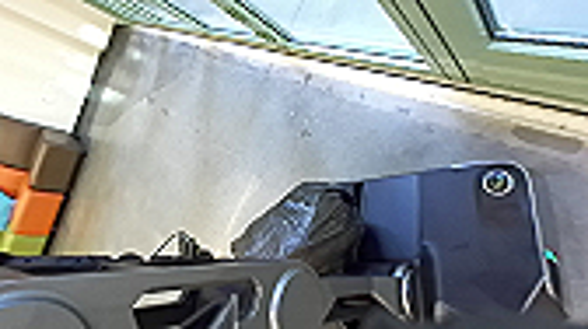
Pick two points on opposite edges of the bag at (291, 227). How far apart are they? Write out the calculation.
True size ~ 26.9 cm
Opposite edges: (250, 227), (362, 227)
Apparent size = 362 - 250 = 112 px
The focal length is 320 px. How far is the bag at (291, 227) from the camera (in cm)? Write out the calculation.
Distance = focal length * true size / apparent size = 320 * 26.9 / 112 = 76.9 cm
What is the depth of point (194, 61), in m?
2.343
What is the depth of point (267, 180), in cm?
153.5
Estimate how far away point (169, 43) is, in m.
2.707
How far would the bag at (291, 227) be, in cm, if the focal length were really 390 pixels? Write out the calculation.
Distance = focal length * true size / apparent size = 390 * 26.9 / 112 = 93.7 cm
